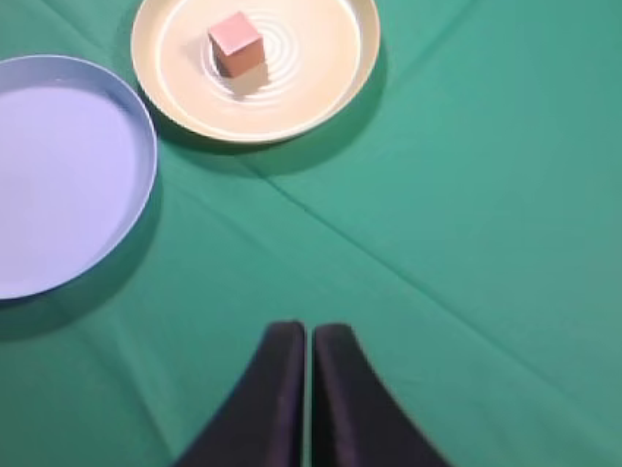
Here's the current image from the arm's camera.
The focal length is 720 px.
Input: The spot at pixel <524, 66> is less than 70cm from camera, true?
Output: yes
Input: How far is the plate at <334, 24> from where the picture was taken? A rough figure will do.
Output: 54cm
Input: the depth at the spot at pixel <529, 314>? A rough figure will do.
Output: 46cm
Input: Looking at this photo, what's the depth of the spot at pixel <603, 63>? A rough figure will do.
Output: 53cm
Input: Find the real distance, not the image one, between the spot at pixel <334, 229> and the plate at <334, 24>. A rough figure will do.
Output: 17cm
